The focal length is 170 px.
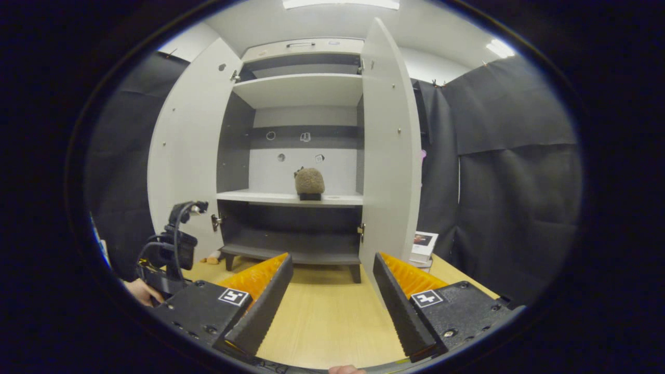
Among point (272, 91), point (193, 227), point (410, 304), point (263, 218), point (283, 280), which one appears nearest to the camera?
point (410, 304)

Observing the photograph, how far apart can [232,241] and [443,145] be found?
118.1 centimetres

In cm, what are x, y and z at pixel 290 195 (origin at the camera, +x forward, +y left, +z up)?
(44.5, 11.6, -1.4)

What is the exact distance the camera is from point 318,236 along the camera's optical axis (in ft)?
1.840

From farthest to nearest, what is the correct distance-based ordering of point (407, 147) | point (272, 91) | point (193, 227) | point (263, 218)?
1. point (263, 218)
2. point (272, 91)
3. point (193, 227)
4. point (407, 147)

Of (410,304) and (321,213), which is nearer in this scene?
(410,304)

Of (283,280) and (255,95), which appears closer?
(283,280)

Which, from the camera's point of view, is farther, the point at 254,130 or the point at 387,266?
the point at 254,130

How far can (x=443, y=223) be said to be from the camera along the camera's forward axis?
2.850 feet

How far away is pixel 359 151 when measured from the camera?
0.586m

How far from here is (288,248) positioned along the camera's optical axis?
456mm

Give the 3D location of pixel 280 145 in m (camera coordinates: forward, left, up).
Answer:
(0.645, 0.220, 0.214)

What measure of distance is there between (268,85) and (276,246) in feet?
1.941

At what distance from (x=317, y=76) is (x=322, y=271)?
70.3 centimetres

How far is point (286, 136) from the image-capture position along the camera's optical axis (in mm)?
641

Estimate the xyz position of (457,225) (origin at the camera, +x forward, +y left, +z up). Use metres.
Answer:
(0.829, -0.801, -0.248)

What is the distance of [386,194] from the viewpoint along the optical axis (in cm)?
23.8

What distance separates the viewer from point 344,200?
395mm

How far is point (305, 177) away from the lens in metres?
0.355

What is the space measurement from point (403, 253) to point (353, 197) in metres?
0.279

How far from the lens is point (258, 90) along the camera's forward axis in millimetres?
435

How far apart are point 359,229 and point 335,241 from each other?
175 mm

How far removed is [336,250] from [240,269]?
33.0 cm
